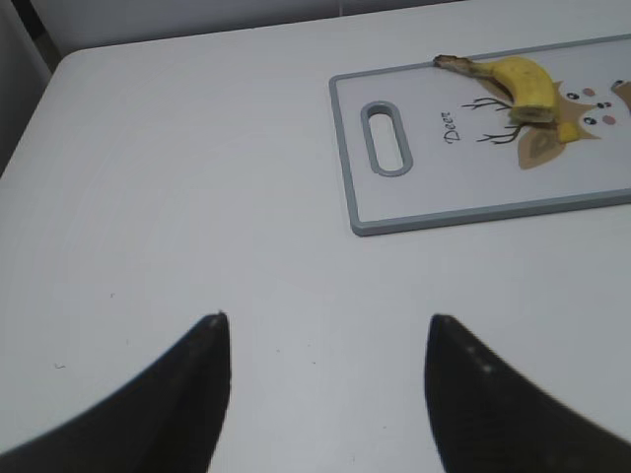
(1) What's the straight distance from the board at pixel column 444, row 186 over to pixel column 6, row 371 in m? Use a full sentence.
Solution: Measured in 3D, the distance from the board at pixel column 444, row 186 to pixel column 6, row 371 is 0.384 meters.
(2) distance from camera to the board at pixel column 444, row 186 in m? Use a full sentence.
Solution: The z-distance from the camera to the board at pixel column 444, row 186 is 0.432 meters.
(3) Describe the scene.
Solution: A white table holds a light cutting board with a slot-shaped handle hole and a printed animal design. A piece of yellow banana lies on the board. Two dark, blurry gripper fingers reach in from the bottom edge.
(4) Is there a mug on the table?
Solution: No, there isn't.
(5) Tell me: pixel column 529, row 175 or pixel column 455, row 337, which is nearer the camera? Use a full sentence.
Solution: Looking at pixel column 529, row 175 and pixel column 455, row 337, what sits nearer the lens is pixel column 455, row 337.
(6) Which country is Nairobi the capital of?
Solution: Kenya.
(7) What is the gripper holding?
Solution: Nothing.
